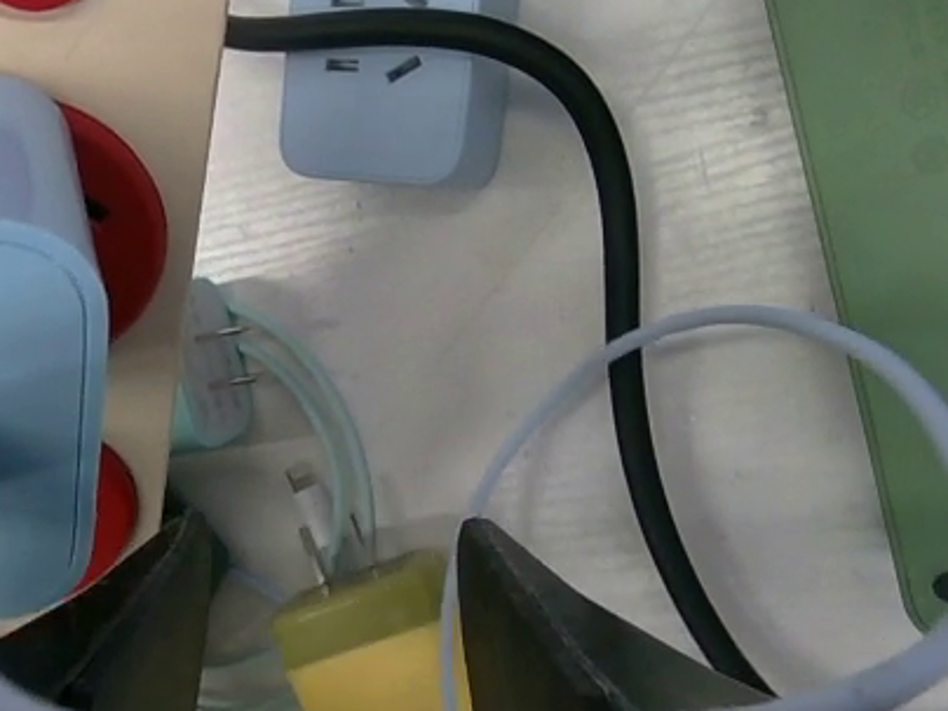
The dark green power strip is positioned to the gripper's right.
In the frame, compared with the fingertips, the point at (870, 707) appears lower.
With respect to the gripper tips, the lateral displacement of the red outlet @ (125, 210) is 2.4 cm to the left.
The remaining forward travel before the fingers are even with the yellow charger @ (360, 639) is 1.6 cm.
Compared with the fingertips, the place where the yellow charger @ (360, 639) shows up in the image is lower.
